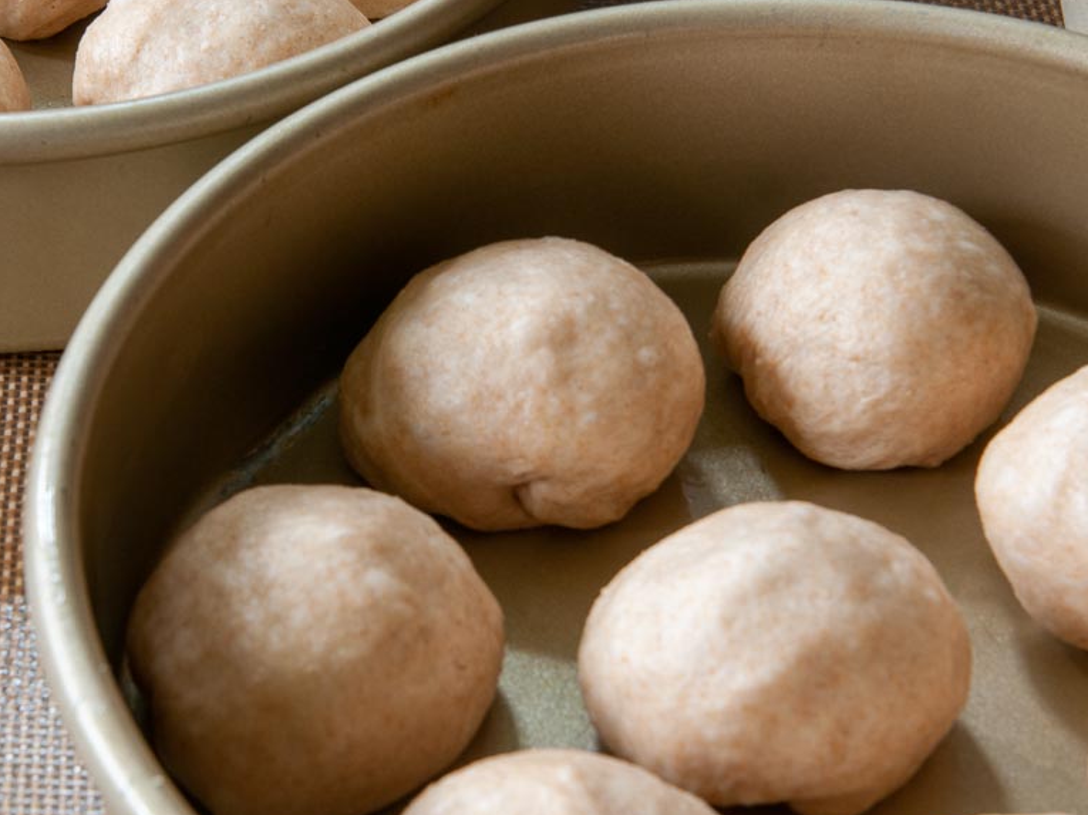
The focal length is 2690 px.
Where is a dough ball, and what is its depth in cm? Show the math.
Pixel: (778, 659)
Endpoints: (579, 656), (969, 666)
Apparent size = √((969 - 579)² + (666 - 656)²) = 390 px
True size ≈ 5.4 cm
Depth = focal length · true size / apparent size = 2690 · 5.4 / 390 = 37.2 cm
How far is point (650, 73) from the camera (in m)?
0.45
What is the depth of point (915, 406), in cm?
41.9
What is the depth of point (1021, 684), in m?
0.40
